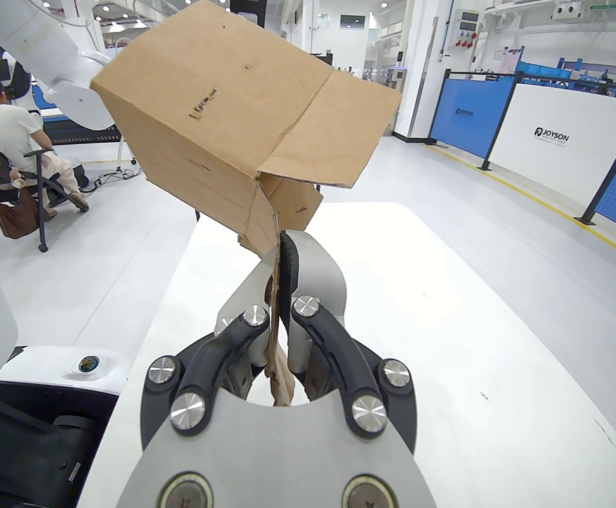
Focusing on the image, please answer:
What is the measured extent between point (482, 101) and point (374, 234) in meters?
3.725

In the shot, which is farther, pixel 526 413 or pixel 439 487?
pixel 526 413

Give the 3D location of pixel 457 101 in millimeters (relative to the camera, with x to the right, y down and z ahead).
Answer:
(2090, -2133, 3429)

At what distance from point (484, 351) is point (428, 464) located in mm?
186

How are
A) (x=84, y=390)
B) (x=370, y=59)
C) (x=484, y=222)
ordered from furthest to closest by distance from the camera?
(x=370, y=59) > (x=484, y=222) > (x=84, y=390)

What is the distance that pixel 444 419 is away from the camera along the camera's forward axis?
0.289m

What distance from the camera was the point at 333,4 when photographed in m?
3.788

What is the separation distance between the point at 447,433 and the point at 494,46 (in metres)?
5.266

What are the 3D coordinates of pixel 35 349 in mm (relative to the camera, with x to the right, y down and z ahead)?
(-729, 258, 594)

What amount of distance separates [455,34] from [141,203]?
4367mm

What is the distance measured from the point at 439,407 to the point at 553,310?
62.31 inches

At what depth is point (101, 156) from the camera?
8.677ft

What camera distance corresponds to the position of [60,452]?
48.2 cm

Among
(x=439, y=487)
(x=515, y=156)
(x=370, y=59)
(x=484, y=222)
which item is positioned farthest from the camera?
(x=370, y=59)

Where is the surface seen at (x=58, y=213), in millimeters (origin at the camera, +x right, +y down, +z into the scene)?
(-1833, -288, 1647)

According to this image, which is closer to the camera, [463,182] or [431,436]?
[431,436]

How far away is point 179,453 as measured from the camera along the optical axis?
52 millimetres

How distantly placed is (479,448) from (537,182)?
3335mm

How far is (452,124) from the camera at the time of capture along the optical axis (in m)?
3.562

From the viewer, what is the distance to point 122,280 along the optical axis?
116.5cm

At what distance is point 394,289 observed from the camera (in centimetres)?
45.7

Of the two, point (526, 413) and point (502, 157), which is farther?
point (502, 157)

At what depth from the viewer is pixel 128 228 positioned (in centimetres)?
153.3
